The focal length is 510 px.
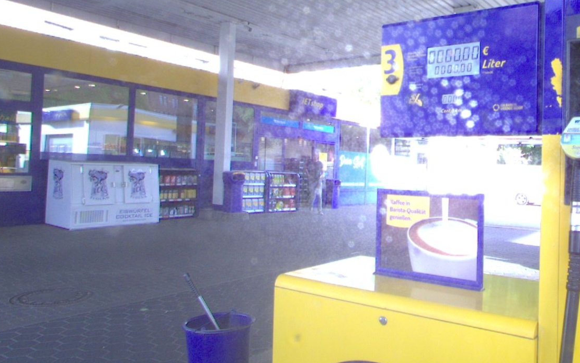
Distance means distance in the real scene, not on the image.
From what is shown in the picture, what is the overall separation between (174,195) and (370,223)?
189 inches

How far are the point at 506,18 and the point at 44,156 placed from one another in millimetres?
10686

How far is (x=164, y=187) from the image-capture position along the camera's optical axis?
12520 mm

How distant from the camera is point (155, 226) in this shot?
10958 mm

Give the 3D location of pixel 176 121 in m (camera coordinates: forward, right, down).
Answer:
(18.81, -3.89, -2.04)

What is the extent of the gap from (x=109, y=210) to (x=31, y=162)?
1.63 m

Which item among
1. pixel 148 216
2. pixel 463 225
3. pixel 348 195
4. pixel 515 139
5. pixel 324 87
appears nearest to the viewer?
pixel 515 139

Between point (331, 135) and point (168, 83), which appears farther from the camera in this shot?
point (331, 135)

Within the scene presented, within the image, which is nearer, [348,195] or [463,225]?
[463,225]

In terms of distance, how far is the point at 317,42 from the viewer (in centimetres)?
1414

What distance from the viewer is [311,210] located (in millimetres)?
15507

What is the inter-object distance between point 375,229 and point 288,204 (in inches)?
143

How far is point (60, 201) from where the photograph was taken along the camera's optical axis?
34.1ft

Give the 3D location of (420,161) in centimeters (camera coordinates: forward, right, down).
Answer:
(2459, 642, -94)

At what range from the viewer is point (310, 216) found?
14.2m

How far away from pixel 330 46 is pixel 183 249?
25.7ft

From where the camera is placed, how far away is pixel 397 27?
1.40 metres

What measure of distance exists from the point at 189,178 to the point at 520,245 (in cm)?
757

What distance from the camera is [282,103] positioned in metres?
15.3

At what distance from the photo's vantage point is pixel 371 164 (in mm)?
19128

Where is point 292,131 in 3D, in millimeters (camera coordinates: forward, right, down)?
(15805, 119, -1467)

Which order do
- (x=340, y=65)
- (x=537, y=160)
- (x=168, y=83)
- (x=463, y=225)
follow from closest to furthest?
(x=537, y=160)
(x=168, y=83)
(x=463, y=225)
(x=340, y=65)

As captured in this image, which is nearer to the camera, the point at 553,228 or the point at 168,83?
the point at 168,83
